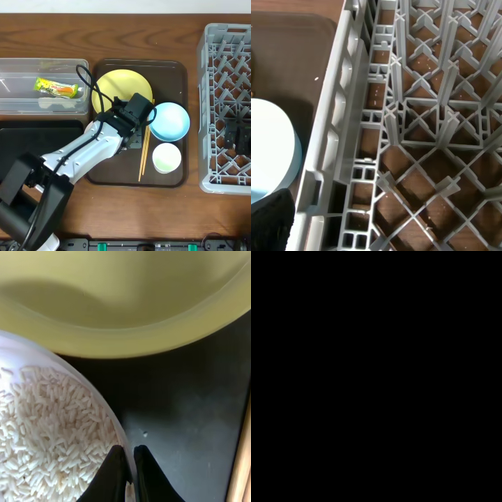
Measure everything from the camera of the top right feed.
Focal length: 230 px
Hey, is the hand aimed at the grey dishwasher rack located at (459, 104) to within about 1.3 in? No
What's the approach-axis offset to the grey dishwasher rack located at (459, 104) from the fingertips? 7.4 in
